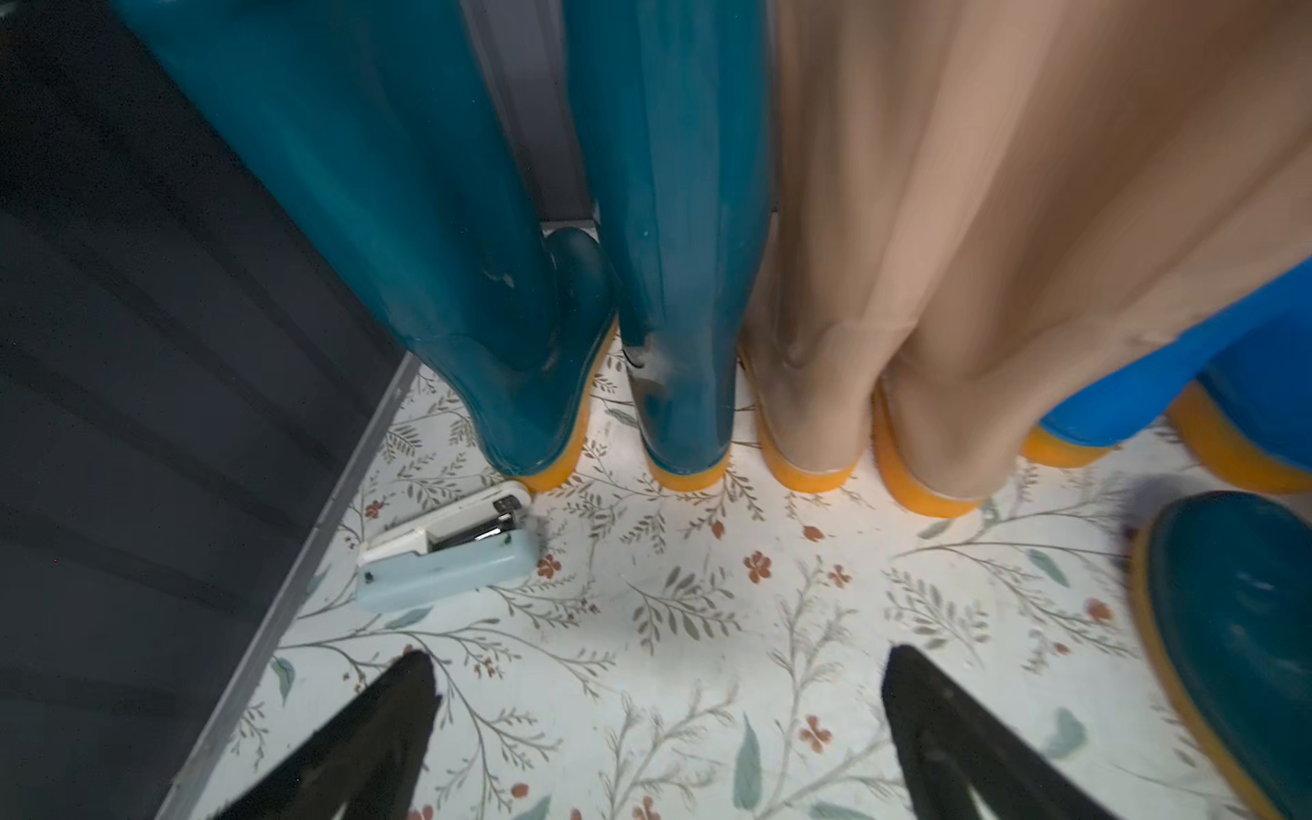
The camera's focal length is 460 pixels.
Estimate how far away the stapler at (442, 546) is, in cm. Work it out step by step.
Physical span ≈ 4.9 cm
Opposite edges: (432, 510), (457, 594)
Span in the image = sqrt((457 - 432)^2 + (594 - 510)^2) = 88 px
Distance from the camera = focal length * physical span / span in the image = 460 * 4.9 / 88 = 25.6 cm
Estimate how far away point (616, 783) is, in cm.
21.9
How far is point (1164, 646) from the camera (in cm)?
21.7
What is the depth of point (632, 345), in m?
0.214
